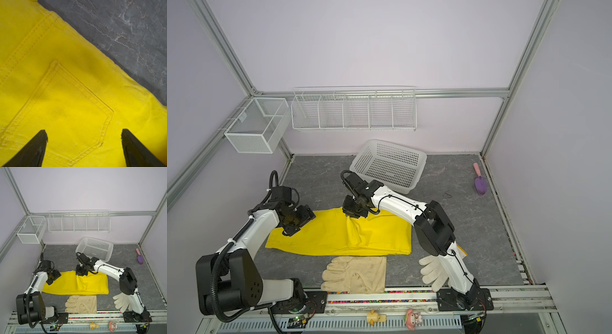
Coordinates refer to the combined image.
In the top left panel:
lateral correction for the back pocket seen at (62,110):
left
